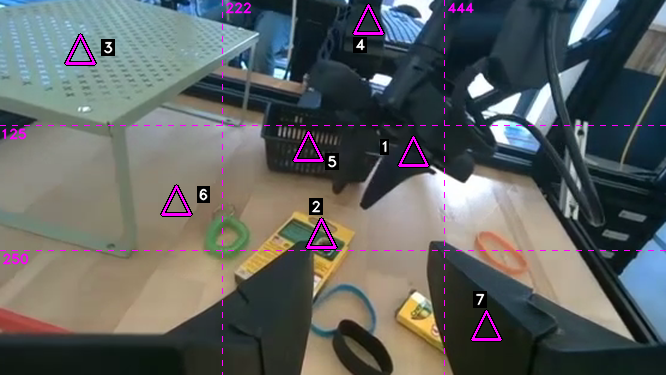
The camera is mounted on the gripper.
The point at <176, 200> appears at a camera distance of 16.2 inches.
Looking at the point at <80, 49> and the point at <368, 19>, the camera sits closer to the point at <80, 49>.
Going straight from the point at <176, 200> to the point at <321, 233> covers 6.2 inches.
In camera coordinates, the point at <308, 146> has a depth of 18.5 inches.
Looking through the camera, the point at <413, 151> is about 14.8 inches away.
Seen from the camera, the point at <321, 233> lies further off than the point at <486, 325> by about 12.9 inches.
